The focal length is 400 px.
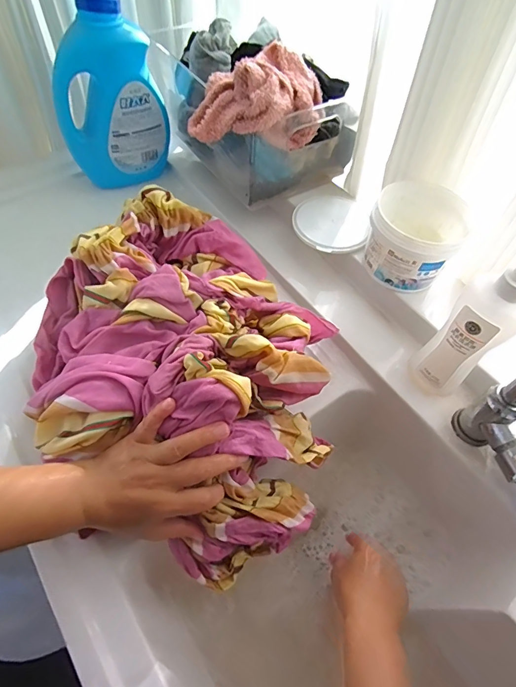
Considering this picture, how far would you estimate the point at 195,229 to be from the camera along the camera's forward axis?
51.9 cm

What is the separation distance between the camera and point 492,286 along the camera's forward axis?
396 millimetres

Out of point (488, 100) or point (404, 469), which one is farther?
point (404, 469)

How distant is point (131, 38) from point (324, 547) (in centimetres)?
77.4

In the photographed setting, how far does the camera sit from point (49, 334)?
18.48 inches

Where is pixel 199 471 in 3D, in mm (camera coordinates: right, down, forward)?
(-52, 112, 347)

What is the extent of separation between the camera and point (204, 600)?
0.504 m

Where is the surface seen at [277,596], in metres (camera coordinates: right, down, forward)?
(0.025, 0.323, 0.504)

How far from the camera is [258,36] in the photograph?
26.55 inches

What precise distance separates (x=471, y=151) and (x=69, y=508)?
1.902 ft

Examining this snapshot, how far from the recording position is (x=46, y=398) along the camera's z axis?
1.331 feet

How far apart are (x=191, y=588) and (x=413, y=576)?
0.289m

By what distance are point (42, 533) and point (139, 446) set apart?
107 millimetres

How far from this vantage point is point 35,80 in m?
0.677

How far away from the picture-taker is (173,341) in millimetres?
399

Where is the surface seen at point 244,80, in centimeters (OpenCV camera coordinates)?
(-1.7, -32.2, 48.3)

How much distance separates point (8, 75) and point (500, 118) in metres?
0.751

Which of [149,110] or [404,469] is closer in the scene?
[404,469]

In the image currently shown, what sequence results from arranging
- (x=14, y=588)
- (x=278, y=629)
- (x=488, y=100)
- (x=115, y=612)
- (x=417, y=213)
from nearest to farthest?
(x=115, y=612) < (x=488, y=100) < (x=278, y=629) < (x=417, y=213) < (x=14, y=588)

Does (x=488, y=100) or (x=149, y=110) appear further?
(x=149, y=110)

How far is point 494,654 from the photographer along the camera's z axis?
45.7cm

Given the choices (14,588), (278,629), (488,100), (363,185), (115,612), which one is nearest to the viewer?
(115,612)

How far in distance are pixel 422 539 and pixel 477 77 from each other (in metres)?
0.572
